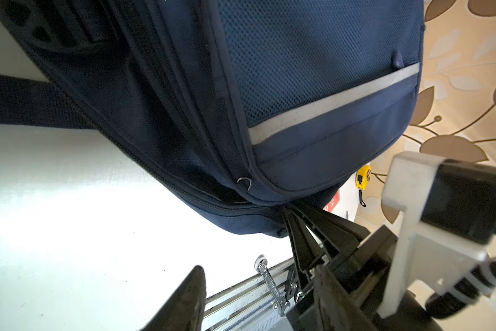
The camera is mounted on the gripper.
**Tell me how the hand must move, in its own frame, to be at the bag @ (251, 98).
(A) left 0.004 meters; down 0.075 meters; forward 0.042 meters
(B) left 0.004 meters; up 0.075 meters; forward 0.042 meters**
(B)

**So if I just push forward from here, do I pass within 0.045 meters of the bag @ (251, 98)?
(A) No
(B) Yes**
(A)

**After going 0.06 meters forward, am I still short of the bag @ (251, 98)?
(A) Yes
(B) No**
(B)

